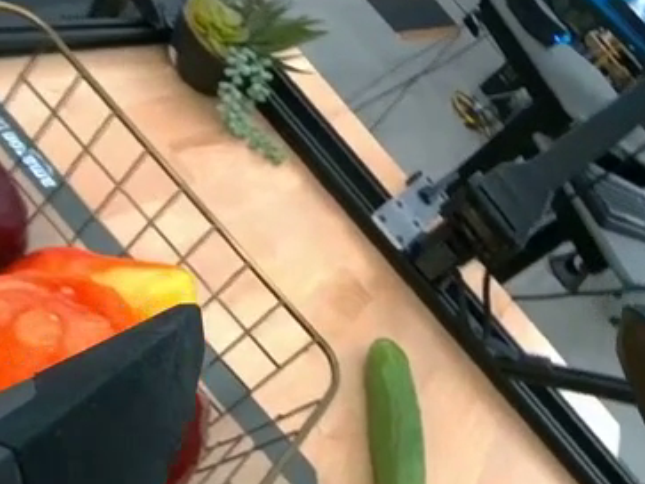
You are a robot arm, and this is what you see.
Which would the camera see as farther away: the spot at pixel <198, 367> or the spot at pixel <525, 4>?

The spot at pixel <525, 4> is more distant.

Which would the camera see as farther away: the spot at pixel <594, 148> or the spot at pixel <352, 152>?

The spot at pixel <352, 152> is more distant.

Which would the camera see as farther away: the spot at pixel <400, 82> or the spot at pixel <445, 306>?

The spot at pixel <400, 82> is more distant.

I need to know if the spot at pixel <59, 250> is closer than 400 millimeters to the camera.

yes

